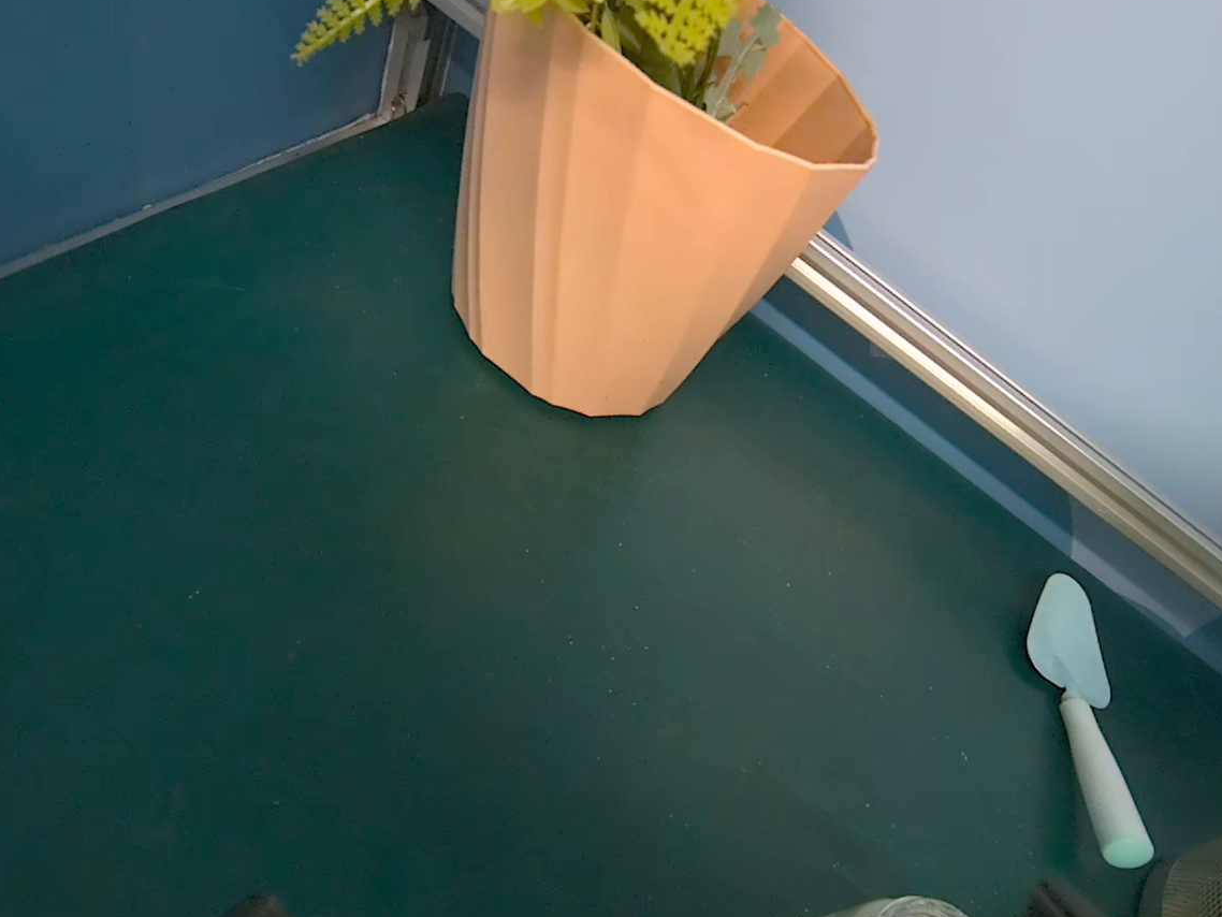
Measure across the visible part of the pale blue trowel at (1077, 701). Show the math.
Actual size ~ 18.3 cm
Opposite edges: (1047, 582), (1120, 867)
Apparent size = sqrt((1120 - 1047)**2 + (867 - 582)**2) = 294 px
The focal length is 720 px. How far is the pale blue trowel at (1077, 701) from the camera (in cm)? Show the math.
Distance from the camera = focal length * actual size / apparent size = 720 * 18.3 / 294 = 44.8 cm
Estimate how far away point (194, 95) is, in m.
0.381
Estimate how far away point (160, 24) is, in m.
0.347
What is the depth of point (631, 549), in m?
0.373
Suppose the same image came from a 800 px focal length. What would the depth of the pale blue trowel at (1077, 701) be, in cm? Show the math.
Distance from the camera = focal length * actual size / apparent size = 800 * 18.3 / 294 = 49.8 cm
